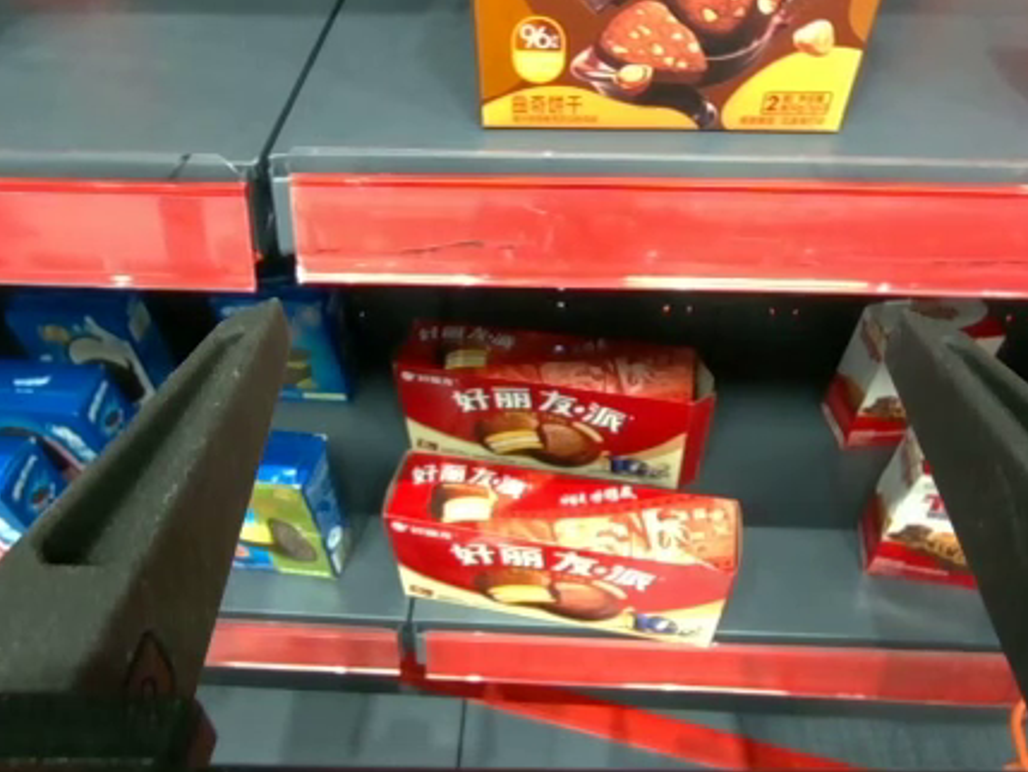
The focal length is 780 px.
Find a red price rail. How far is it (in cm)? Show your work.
Position in the image: (782, 236)
Edge pixels: (799, 293), (801, 182)
Span in pixels = √((801 − 799)² + (293 − 182)²) = 111 px
Real span ≈ 4.2 cm
Distance from the camera = focal length × real span ÷ span in pixels = 780 × 4.2 ÷ 111 = 29.5 cm
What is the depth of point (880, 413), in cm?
62.3
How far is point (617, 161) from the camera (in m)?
0.272
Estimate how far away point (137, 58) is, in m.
0.335
